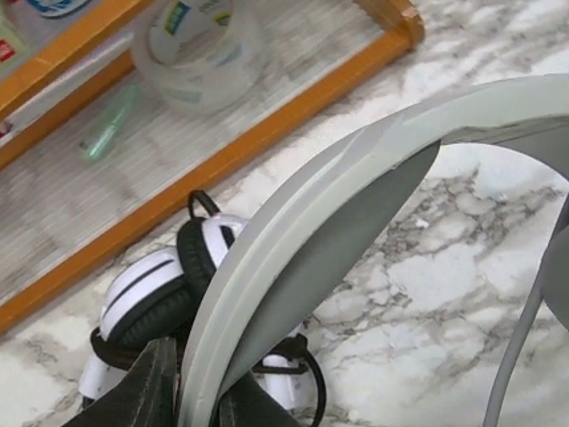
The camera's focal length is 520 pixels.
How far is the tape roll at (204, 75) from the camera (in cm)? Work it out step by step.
Actual size ~ 10.2 cm
Edges: (153, 85), (253, 7)
Size in pixels = sqrt((253 - 153)**2 + (85 - 7)**2) = 127 px
Depth = focal length * actual size / size in pixels = 520 * 10.2 / 127 = 41.8 cm
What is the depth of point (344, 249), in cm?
10.8
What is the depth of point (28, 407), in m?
0.45
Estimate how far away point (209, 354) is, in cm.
10.2
